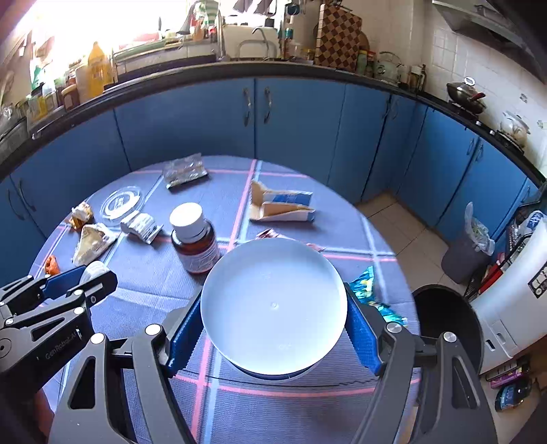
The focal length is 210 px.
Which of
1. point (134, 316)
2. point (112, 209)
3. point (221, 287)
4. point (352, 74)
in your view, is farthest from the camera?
point (352, 74)

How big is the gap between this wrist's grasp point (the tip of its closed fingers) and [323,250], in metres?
0.124

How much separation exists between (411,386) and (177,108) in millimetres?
642

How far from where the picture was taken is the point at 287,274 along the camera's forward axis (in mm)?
104

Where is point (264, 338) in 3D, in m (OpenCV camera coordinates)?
(-0.004, 0.046, 0.082)

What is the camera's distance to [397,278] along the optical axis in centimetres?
21.1

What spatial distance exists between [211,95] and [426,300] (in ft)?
2.149

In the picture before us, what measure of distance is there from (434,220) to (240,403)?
1.485 meters

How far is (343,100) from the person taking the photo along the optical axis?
648 mm

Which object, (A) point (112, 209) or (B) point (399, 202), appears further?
(B) point (399, 202)

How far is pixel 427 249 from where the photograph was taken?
1.039m

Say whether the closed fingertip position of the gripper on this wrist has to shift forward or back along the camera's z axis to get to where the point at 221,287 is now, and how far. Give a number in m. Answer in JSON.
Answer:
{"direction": "back", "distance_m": 0.033}

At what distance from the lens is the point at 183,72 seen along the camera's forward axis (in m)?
0.356

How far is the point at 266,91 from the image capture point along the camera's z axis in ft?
1.618

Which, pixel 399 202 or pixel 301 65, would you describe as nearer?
pixel 301 65

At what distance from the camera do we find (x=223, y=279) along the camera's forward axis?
0.098m

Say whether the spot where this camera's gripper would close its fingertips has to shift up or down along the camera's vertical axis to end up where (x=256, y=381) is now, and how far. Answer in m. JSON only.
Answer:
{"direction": "down", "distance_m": 0.086}

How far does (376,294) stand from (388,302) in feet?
0.054

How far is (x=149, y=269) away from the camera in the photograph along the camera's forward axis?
0.680 ft

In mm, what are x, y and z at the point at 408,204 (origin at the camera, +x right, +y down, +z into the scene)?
(952, -195, 1257)

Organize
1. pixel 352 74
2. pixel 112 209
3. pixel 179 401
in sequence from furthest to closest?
pixel 352 74, pixel 112 209, pixel 179 401

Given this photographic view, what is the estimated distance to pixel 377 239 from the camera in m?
0.253

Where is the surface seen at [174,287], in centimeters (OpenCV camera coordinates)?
(-10.2, 5.7, 19.5)

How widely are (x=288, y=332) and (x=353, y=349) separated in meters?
0.116

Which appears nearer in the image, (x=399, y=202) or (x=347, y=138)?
(x=347, y=138)

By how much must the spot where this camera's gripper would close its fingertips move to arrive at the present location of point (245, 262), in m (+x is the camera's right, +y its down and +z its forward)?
(-0.015, -0.021, -0.024)

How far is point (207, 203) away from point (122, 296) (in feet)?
0.563
